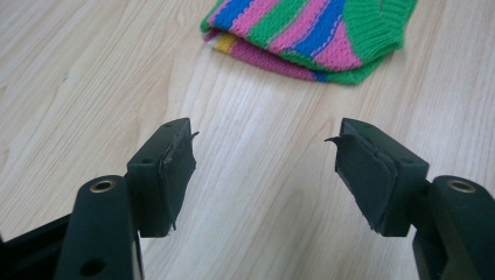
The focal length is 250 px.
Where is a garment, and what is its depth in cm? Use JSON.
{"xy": [315, 40], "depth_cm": 16.9}
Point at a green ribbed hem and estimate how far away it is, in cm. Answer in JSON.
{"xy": [375, 21], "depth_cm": 16.8}
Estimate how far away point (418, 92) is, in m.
0.156
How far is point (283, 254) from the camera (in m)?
0.136
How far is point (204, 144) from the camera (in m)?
0.171
